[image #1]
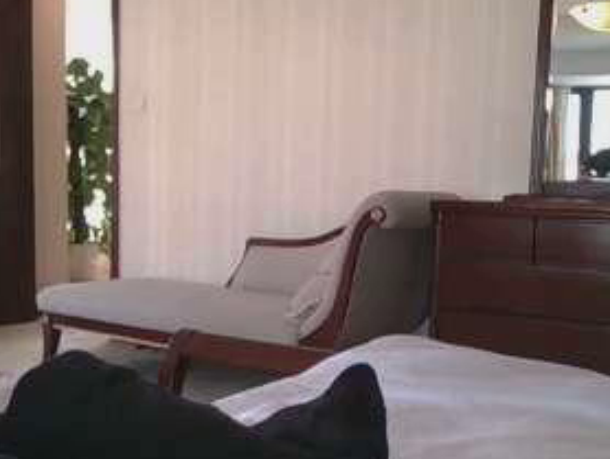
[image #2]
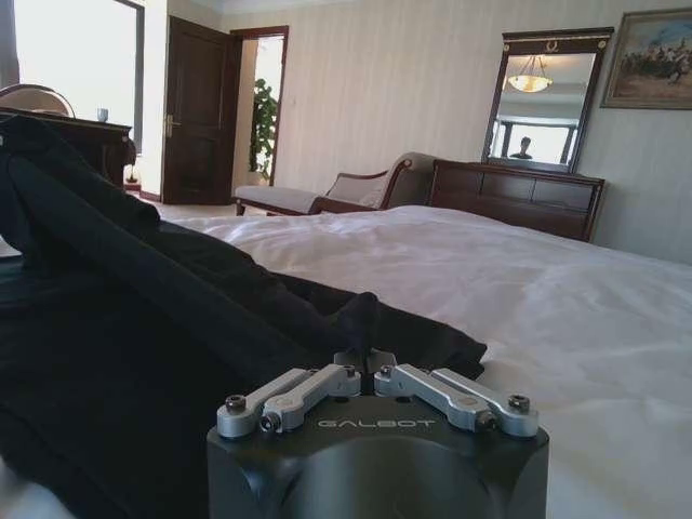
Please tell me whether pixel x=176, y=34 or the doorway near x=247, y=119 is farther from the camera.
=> The doorway near x=247, y=119.
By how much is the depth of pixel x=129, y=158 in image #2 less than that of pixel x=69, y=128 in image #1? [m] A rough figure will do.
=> 2.1 meters.
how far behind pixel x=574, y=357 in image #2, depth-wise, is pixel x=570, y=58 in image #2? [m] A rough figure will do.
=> ~2.6 meters.
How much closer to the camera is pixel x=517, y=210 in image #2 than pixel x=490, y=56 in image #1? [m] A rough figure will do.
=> 0.6 meters.
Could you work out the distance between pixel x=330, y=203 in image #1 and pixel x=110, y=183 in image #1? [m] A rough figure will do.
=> ~1.5 meters.
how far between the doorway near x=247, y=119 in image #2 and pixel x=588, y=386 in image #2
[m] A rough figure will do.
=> ~5.6 meters.
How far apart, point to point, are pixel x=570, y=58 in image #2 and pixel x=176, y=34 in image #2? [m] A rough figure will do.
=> ~3.9 meters.
